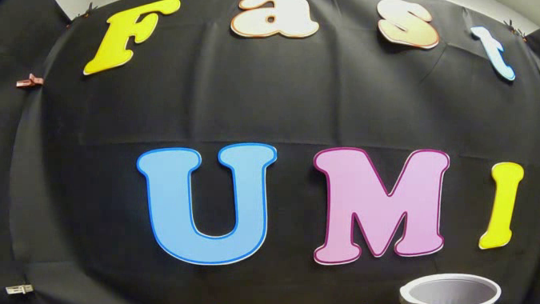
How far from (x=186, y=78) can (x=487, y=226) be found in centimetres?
89.3

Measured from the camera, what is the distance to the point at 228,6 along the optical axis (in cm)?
59.5

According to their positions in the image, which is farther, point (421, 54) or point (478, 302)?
point (421, 54)

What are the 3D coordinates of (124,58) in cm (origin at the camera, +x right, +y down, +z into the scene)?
(-40.0, -31.4, 58.4)

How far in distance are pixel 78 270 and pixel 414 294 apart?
870 mm

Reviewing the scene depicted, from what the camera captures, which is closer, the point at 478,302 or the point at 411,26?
the point at 478,302

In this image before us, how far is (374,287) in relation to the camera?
49.8cm

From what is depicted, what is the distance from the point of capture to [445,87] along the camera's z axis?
548 mm

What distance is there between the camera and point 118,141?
54.0 cm

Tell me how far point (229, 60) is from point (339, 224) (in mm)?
489

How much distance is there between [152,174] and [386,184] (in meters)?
0.514

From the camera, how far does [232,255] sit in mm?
495

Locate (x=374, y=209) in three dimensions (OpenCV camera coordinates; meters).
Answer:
(0.227, 0.136, 0.510)

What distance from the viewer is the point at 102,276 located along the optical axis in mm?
501

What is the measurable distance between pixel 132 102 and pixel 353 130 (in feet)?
1.704

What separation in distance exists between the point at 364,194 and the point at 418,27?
59.2 centimetres

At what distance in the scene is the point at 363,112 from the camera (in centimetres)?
53.5

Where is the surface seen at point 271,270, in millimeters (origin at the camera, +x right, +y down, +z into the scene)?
(0, 296, 509)

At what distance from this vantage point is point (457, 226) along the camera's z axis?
1.633 feet

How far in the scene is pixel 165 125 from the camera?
0.536m
